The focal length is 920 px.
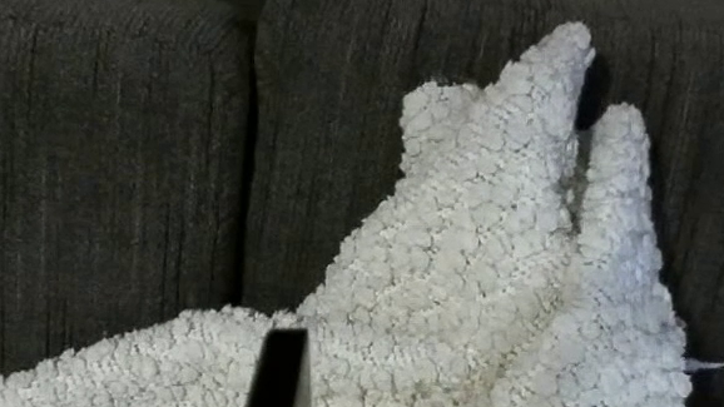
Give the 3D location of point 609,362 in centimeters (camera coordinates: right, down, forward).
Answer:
(9.4, 6.1, 34.6)

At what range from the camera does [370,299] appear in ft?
1.385

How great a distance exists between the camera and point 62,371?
430 millimetres

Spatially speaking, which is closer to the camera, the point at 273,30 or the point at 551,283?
the point at 551,283

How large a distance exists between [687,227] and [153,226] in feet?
0.851

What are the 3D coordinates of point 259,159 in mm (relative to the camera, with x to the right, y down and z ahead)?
(-51, -22, 465)

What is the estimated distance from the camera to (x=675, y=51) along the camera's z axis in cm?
44.4

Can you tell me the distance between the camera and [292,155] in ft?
1.498

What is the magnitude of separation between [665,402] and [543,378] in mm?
51

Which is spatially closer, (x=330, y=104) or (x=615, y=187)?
(x=615, y=187)

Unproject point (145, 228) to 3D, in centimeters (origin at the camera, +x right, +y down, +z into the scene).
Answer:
(-10.2, 1.2, 43.7)

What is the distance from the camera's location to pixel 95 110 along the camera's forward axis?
42.6 cm

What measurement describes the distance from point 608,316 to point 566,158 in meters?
0.075

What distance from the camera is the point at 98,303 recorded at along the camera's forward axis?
1.448 feet

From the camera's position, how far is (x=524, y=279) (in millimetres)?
368

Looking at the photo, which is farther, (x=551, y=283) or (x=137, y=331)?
(x=137, y=331)

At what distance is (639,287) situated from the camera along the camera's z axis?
0.366 metres

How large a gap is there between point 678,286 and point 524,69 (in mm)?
149

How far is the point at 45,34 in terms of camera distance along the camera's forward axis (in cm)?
42.8

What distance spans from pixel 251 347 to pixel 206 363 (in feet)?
0.090

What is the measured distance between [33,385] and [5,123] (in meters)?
0.121
